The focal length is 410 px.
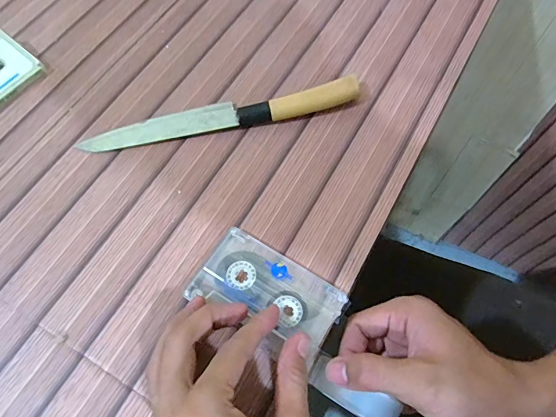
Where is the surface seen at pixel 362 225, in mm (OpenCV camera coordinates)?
(65, 13, 317)

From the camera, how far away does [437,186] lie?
2.944 feet

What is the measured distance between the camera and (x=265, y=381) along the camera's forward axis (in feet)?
0.889

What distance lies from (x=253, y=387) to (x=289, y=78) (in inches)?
10.75

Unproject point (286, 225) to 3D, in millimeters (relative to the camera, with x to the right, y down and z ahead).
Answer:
(7, 13, 323)

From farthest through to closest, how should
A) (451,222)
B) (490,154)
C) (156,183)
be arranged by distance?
(451,222), (490,154), (156,183)

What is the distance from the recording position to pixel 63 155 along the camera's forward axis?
35.8 centimetres

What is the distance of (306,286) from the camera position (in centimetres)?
29.3

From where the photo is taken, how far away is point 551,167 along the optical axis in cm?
72.5

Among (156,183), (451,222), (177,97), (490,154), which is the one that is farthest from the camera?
(451,222)

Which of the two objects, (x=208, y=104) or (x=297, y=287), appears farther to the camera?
(x=208, y=104)

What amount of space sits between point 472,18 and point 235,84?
0.249 meters

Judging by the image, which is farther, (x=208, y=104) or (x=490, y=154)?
(x=490, y=154)

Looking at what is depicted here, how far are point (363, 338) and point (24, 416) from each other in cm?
23.3

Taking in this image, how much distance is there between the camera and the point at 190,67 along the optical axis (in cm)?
39.8

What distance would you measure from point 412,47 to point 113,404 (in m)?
0.398

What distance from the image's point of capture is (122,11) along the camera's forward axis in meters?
0.434

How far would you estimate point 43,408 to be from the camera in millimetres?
270

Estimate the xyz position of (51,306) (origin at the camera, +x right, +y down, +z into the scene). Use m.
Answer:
(-0.165, 0.072, 0.299)

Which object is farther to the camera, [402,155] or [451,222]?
[451,222]

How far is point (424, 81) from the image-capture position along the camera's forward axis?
1.246ft

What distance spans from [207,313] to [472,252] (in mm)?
978

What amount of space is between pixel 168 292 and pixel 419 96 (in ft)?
0.901
